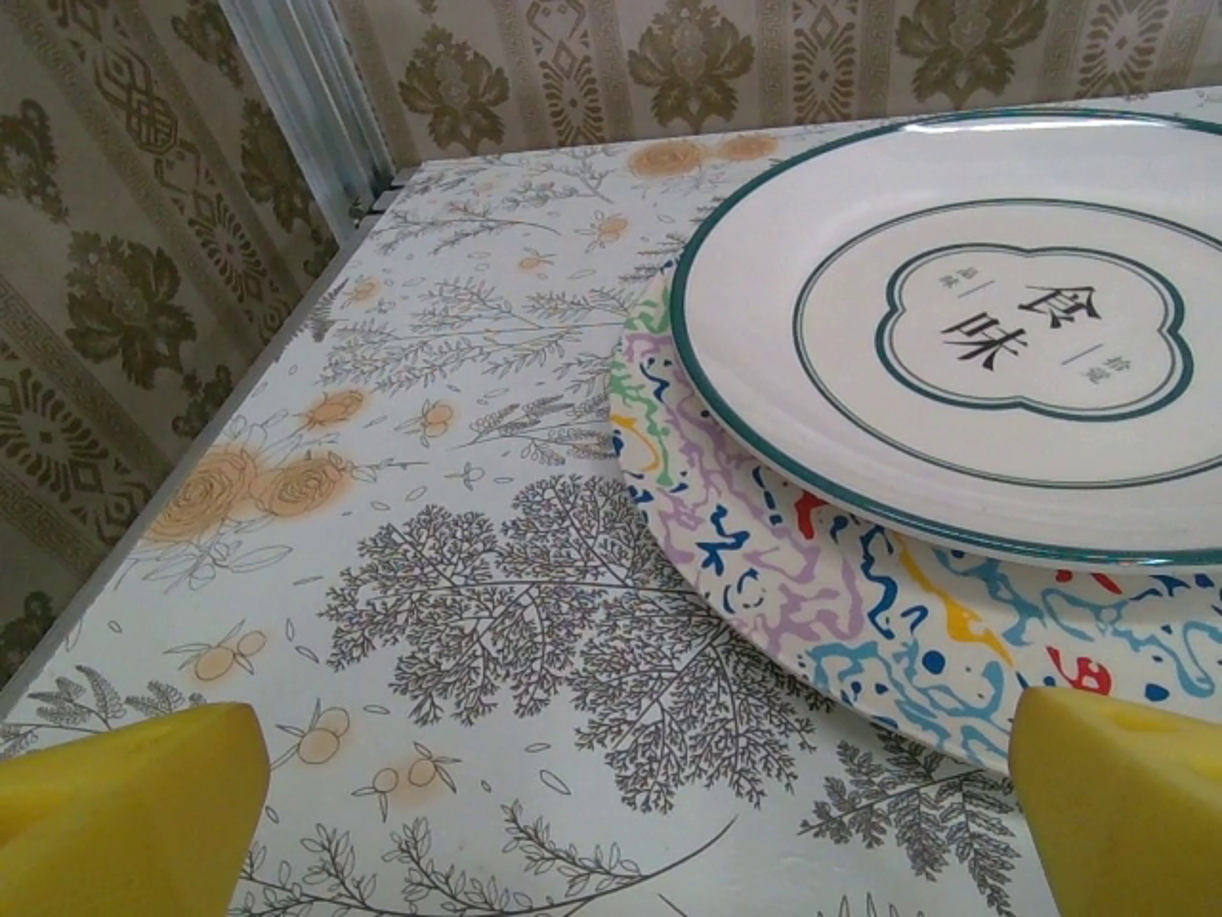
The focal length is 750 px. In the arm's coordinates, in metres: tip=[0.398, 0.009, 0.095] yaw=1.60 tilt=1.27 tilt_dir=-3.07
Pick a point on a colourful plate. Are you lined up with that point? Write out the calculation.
Colourful plate: pixel (860, 612)
Spot straight below the gripper: (695, 915)
Gap right in the picture ≈ 0.044 m
Gap up in the picture ≈ 0.054 m
Picture right, in the arm's axes = (cos(yaw), sin(yaw)) = (cos(1.60), sin(1.60)) = (-0.029, 1.000)
Picture up, in the arm's axes = (-sin(yaw), cos(yaw)) = (-1.000, -0.029)
Move = gap right * picture right + gap up * picture up = 0.044 * (-0.029, 1.000) + 0.054 * (-1.000, -0.029) = (-0.055, 0.042) m
Goal = tip + move = (0.398, 0.009) + (-0.055, 0.042) = (0.343, 0.051) m
Distance to move = sqrt((-0.055)^2 + 0.042^2) = 0.069 m
Lined up (within 0.02 m)? 0.069 >= 0.02, so no
